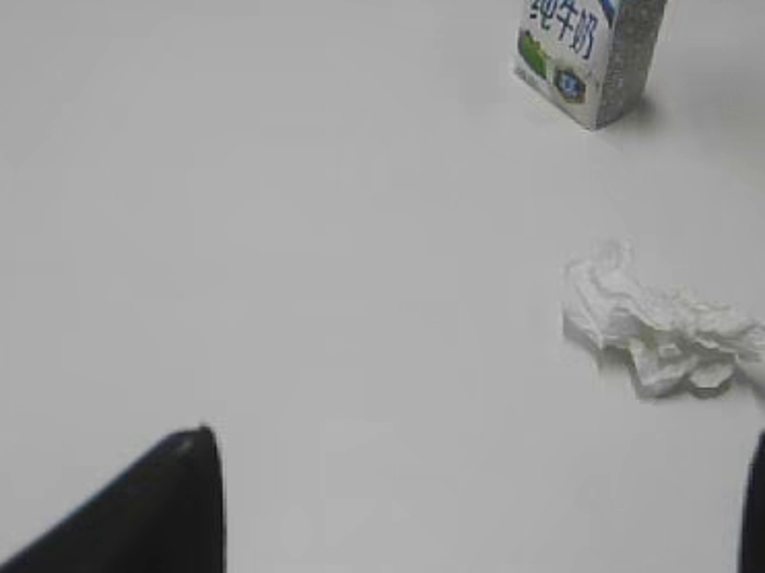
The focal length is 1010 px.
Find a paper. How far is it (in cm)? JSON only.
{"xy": [679, 339], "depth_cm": 39.1}
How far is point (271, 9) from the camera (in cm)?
57.4
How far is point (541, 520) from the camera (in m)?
0.36
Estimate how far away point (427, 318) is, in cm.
42.2
